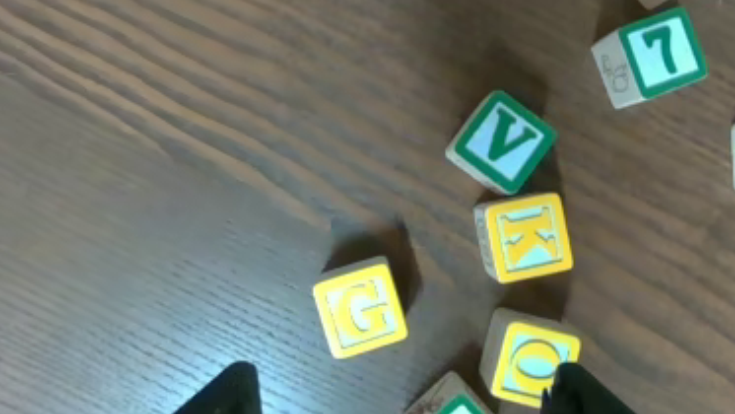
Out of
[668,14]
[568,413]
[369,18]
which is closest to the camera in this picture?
[568,413]

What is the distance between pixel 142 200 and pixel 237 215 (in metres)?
0.040

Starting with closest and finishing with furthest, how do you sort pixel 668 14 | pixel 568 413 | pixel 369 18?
pixel 568 413, pixel 668 14, pixel 369 18

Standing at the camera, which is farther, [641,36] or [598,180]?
[598,180]

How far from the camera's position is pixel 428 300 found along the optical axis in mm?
275

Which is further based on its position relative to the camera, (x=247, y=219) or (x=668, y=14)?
(x=247, y=219)

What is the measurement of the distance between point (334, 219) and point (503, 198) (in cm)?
7.3

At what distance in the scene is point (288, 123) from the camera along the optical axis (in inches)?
10.76

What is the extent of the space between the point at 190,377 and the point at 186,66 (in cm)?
13.2

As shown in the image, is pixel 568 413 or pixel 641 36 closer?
pixel 568 413

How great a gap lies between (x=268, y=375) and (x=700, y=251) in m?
0.194

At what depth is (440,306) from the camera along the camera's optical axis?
0.902ft

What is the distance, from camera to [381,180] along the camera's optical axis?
274 millimetres

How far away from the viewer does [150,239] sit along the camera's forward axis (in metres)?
0.275

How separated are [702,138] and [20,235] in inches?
11.63

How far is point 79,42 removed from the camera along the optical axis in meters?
0.273

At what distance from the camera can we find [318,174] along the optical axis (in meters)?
0.274

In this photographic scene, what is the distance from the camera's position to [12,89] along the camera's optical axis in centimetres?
27.4

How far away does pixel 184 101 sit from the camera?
0.273m

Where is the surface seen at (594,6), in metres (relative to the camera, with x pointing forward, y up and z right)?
(0.271, 0.088, 0.099)

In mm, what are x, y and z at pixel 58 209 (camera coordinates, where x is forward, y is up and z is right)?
(275, -1, -130)

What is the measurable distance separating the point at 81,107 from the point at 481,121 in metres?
0.168

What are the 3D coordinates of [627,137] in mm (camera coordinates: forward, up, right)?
(273, 31, 114)
